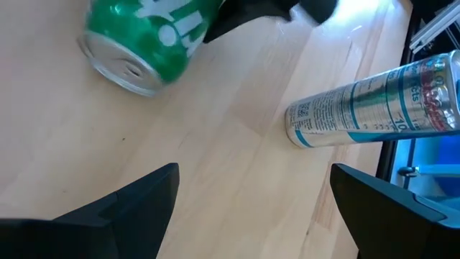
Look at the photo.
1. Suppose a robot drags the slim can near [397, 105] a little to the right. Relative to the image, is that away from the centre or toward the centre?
away from the centre
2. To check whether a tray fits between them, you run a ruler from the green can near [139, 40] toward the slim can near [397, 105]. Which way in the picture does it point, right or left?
right
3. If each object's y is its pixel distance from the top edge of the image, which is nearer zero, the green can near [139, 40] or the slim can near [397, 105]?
the green can
